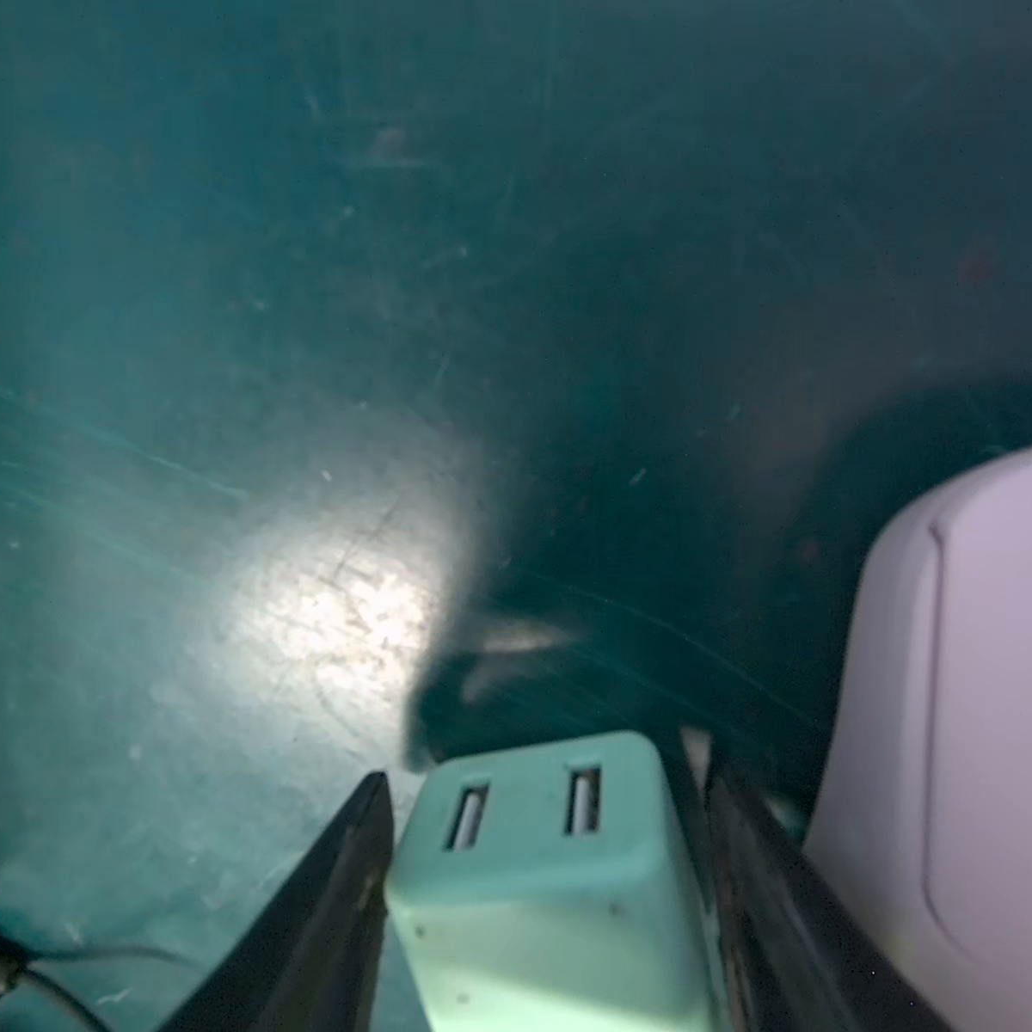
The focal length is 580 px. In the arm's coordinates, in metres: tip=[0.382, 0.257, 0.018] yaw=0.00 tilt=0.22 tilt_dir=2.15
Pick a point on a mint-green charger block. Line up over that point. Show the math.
Mint-green charger block: at (541, 890)
Spot straight below the gripper: (569, 821)
Error right in the picture ~ -0.001 m
Error up in the picture ~ 0.011 m, ignoring height (the point only appears below the landing spot because of the viewpoint)
Picture right, in the arm's axes = (cos(yaw), sin(yaw)) = (cos(0.00), sin(0.00)) = (1.000, 0.000)
Picture up, in the arm's axes = (-sin(yaw), cos(yaw)) = (0.000, 1.000)
Move = error right * picture right + error up * picture up = -0.001 * (1.000, 0.000) + 0.011 * (0.000, 1.000) = (-0.001, 0.011) m
New position = tip + move = (0.382, 0.257) + (-0.001, 0.011) = (0.381, 0.268) m
Length of the move = sqrt((-0.001)**2 + 0.011**2) = 0.011 m
Lined up before the move (within 0.02 m)? 0.011 < 0.02, so yes
